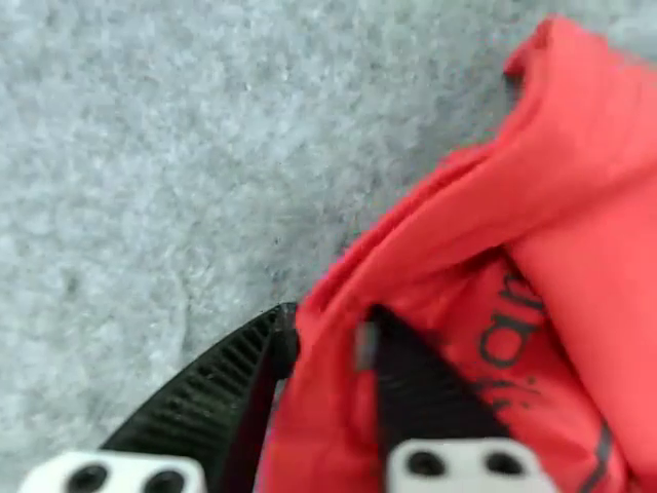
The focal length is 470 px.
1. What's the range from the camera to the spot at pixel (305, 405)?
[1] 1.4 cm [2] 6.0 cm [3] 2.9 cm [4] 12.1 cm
[4]
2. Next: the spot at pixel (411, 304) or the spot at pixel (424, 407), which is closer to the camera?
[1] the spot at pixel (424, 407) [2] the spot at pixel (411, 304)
[1]
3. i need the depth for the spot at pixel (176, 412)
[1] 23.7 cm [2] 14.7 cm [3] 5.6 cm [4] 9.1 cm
[4]
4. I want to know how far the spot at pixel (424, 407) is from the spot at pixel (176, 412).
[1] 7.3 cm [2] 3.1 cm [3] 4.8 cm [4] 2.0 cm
[3]
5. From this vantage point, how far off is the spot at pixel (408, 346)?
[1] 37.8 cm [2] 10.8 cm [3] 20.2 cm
[2]
